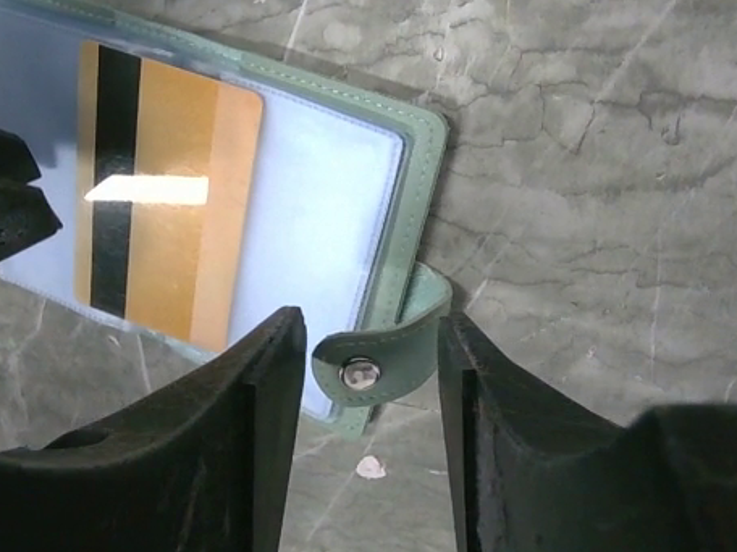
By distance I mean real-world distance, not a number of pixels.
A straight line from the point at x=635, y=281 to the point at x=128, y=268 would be 0.155 m long.
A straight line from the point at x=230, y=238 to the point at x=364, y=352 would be 0.067 m long.
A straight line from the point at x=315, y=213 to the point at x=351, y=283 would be 0.022 m long.
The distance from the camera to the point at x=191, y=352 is 0.220 m.
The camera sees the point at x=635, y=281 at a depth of 0.151 m.
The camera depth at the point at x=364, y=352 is 0.146 m.
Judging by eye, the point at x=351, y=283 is 0.182 m from the camera.
